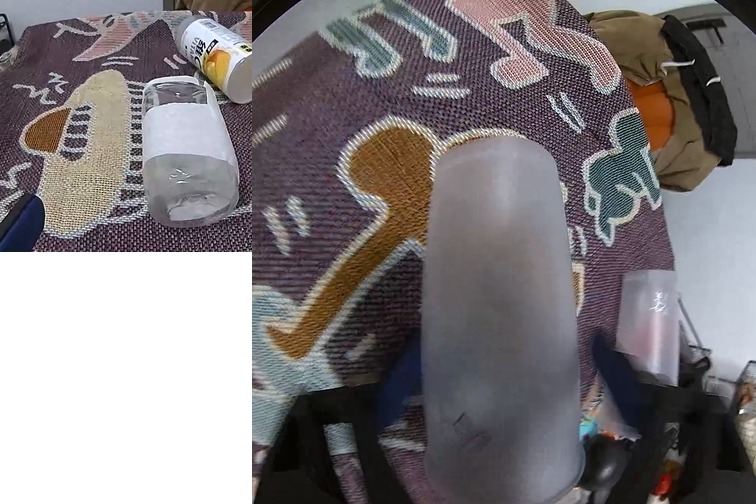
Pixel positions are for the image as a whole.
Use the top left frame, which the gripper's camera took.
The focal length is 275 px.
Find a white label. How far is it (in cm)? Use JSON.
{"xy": [186, 149], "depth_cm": 16.0}
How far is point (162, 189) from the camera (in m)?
0.158
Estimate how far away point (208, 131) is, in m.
0.172
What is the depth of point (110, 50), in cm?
39.0
